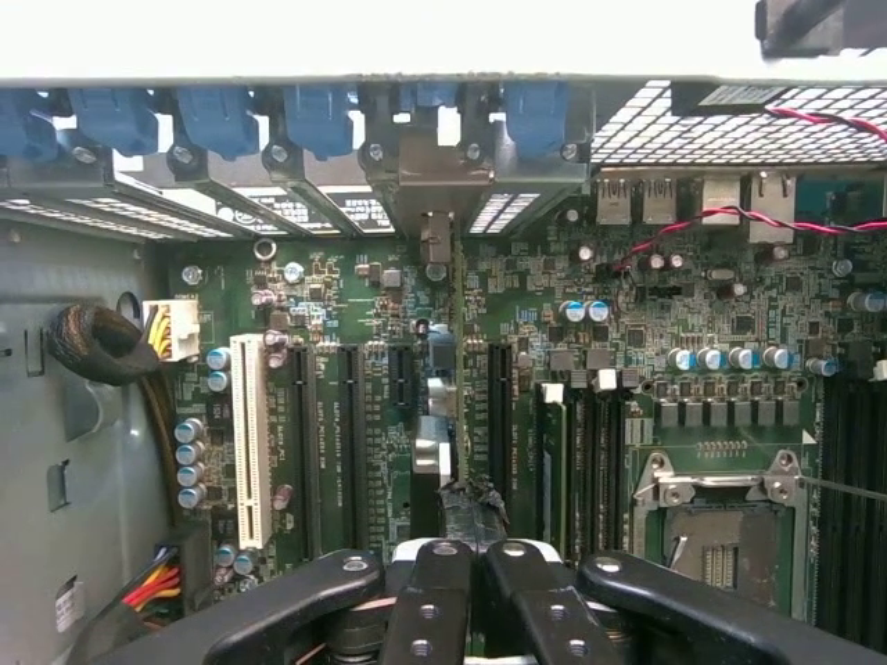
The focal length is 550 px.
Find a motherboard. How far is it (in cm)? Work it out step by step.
Location: (629, 395)
Endpoints: (176, 385), (822, 409)
Apparent span = √((822 − 176)² + (409 − 385)²) = 646 px
Physical span ≈ 27.4 cm
Depth = focal length × physical span / apparent span = 550 × 27.4 / 646 = 23.3 cm
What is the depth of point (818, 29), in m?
0.07
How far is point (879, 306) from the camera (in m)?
0.22
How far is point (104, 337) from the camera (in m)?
0.17
